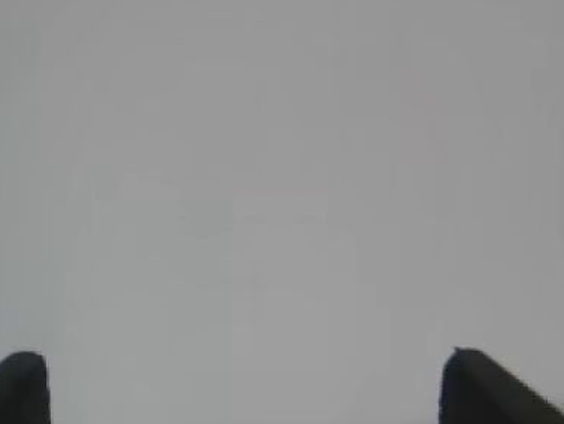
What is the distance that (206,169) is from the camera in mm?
589

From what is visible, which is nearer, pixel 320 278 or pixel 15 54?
pixel 15 54

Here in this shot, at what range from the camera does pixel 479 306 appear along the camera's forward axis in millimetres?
745

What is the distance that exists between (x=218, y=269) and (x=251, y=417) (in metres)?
0.158

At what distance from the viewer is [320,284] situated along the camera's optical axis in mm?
666

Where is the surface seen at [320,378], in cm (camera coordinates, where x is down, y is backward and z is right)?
(15.8, -70.1, 3.6)

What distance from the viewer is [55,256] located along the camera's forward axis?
1.858ft

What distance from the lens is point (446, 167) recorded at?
674 millimetres

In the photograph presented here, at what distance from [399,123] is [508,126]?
0.362 feet

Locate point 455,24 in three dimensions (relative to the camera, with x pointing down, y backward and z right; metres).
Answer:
(-0.157, -0.628, 0.145)

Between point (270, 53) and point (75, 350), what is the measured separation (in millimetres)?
290

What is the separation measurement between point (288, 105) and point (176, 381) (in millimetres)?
260

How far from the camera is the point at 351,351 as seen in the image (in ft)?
2.312

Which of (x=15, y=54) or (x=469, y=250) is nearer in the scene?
(x=15, y=54)

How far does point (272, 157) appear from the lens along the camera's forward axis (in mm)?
607

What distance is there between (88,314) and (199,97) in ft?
0.649

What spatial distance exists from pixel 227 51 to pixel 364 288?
0.848 feet

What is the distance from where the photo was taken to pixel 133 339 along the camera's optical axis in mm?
615

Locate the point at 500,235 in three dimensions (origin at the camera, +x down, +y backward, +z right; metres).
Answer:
(0.022, -0.722, 0.209)

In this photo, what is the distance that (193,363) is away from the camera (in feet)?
2.114
